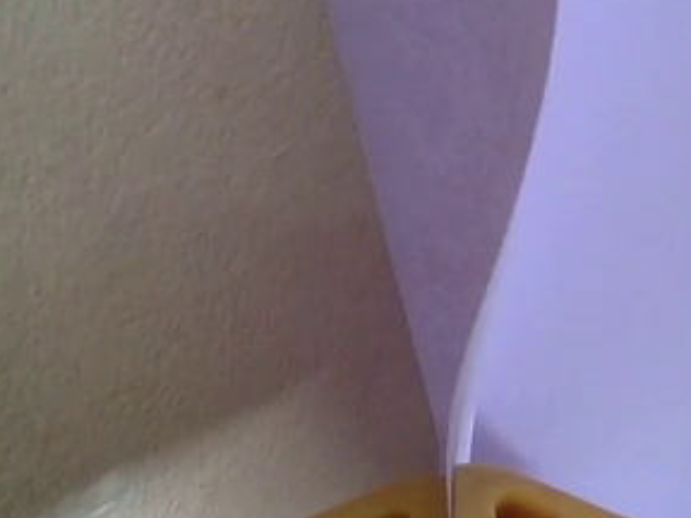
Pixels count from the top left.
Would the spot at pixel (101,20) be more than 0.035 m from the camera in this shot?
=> yes
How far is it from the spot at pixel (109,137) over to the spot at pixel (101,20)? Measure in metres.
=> 0.011 m
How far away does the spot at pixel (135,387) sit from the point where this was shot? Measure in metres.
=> 0.099 m
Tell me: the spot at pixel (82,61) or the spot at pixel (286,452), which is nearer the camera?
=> the spot at pixel (82,61)
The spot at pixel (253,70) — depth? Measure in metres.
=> 0.095 m
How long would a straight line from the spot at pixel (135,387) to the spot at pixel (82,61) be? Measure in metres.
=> 0.034 m
